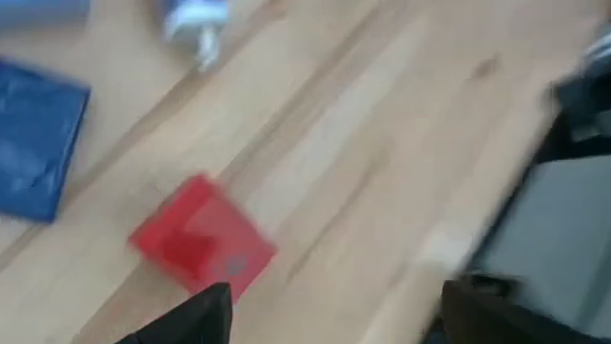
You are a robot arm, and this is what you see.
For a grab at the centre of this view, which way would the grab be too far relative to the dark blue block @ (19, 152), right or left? right
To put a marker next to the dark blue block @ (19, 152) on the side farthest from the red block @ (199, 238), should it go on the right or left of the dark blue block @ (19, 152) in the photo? left
